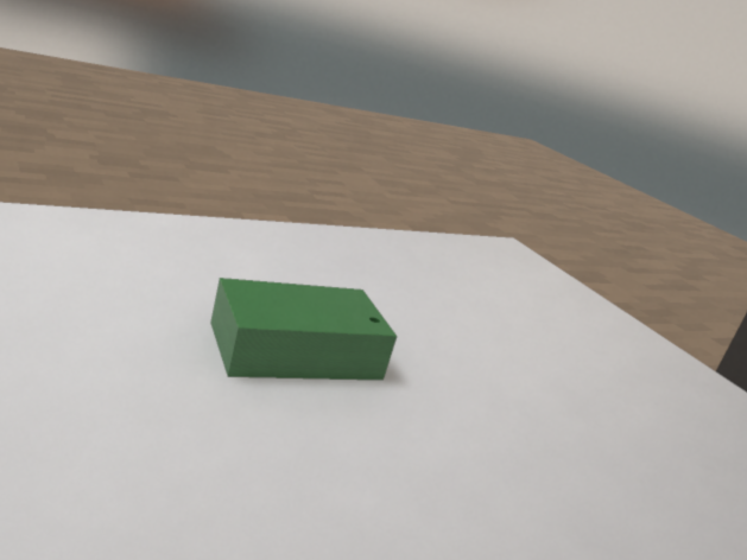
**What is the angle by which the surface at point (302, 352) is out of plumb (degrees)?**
approximately 0°

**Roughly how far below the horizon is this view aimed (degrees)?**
approximately 22°

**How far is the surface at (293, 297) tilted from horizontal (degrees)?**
approximately 0°

